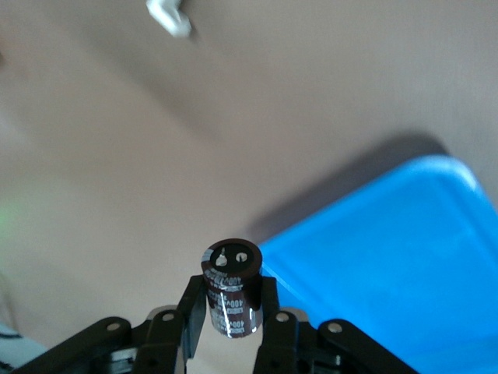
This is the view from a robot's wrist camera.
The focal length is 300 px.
<question>What's your best estimate of how long the capacitor is? Roughly is fine. Say it as you would aloud.</question>
<answer>Five centimetres</answer>
<question>Exceeds 1 centimetre in width: the capacitor? (Y/N)</question>
<answer>Y</answer>
<question>Compute the depth of the capacitor in camera coordinates. Roughly is fine. Say it as you would aloud.</question>
<answer>Fourteen centimetres</answer>
